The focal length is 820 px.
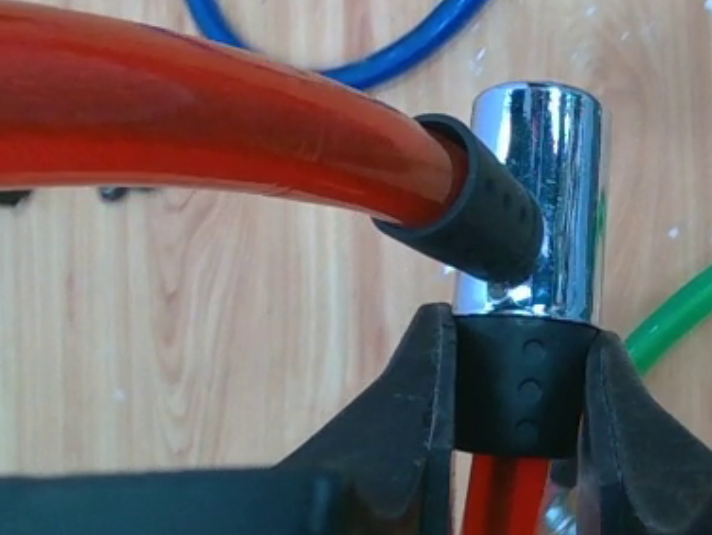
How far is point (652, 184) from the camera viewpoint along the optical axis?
10.36 inches

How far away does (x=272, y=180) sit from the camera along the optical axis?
75 mm

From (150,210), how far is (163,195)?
0.01 metres

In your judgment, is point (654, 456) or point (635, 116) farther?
point (635, 116)

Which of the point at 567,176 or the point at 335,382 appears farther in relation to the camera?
the point at 335,382

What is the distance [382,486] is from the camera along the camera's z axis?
0.257ft

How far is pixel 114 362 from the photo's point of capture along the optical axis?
0.42 m

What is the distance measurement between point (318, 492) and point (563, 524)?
259mm

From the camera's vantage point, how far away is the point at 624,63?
26.8cm

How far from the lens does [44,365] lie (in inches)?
17.79

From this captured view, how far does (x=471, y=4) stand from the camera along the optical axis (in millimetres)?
295

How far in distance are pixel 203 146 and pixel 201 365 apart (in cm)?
33.1

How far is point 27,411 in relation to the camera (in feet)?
1.51

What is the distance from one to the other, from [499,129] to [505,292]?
2.7 centimetres

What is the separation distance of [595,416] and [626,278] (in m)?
0.18

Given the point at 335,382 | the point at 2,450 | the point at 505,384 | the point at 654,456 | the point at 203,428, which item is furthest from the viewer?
the point at 2,450

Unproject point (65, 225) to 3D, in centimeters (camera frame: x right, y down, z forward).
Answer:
(-13.9, -2.1, 44.0)

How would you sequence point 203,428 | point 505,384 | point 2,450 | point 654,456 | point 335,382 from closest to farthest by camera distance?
point 654,456, point 505,384, point 335,382, point 203,428, point 2,450

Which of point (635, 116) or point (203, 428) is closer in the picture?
point (635, 116)

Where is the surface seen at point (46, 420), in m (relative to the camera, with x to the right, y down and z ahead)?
(-0.149, 0.076, 0.451)

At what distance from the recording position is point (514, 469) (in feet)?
0.40

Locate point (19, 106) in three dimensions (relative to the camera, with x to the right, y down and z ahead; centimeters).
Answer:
(-2.0, -1.0, 5.5)
